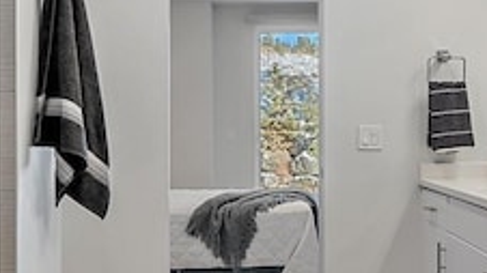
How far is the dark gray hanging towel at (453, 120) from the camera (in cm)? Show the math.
Edge pixels: (450, 80), (450, 149)
True size ~ 30.8 cm
Size in pixels = 149 - 80 = 69 px
Focal length ~ 810 px
Depth = focal length * true size / size in pixels = 810 * 30.8 / 69 = 361.6 cm
